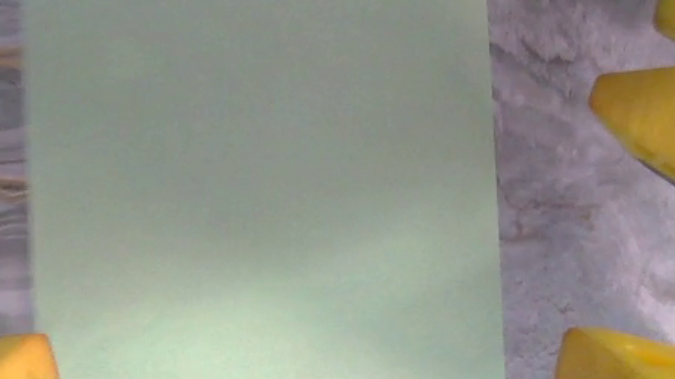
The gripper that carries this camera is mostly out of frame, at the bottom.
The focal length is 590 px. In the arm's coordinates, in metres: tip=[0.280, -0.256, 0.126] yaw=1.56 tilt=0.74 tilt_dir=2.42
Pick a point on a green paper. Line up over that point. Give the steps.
Green paper: at (261, 144)
Where the gripper would land: (126, 278)
Gap right in the picture: about 0.048 m
Gap up in the picture: about 0.045 m
Picture right, in the arm's axes = (cos(yaw), sin(yaw)) = (cos(1.56), sin(1.56)) = (0.011, 1.000)
Picture up, in the arm's axes = (-sin(yaw), cos(yaw)) = (-1.000, 0.011)
Move = gap right * picture right + gap up * picture up = 0.048 * (0.011, 1.000) + 0.045 * (-1.000, 0.011) = (-0.044, 0.048) m
Target = tip + move = (0.280, -0.256) + (-0.044, 0.048) = (0.236, -0.208) m
Distance to move = sqrt((-0.044)^2 + 0.048^2) = 0.065 m
Lined up before moving (within 0.02 m)? 0.065 >= 0.02, so no
